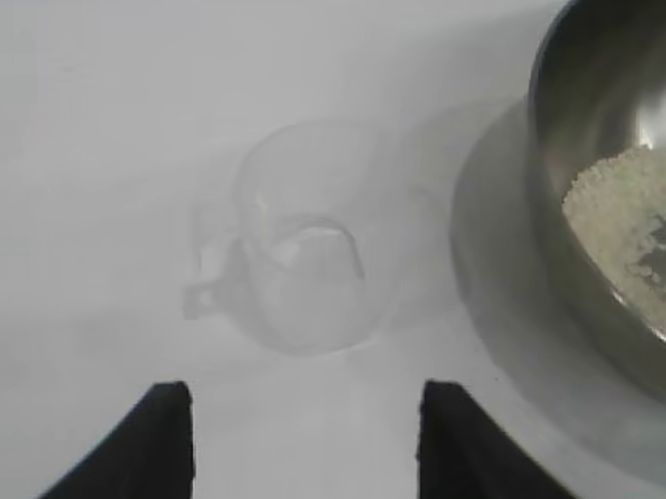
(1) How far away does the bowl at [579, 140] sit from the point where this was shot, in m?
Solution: 0.38
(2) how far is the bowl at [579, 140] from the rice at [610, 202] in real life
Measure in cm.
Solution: 3
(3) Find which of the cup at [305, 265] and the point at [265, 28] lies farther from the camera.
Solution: point at [265, 28]
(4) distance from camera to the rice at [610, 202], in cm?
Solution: 38
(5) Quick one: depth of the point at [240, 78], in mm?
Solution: 403
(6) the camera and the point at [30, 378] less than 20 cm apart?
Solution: no
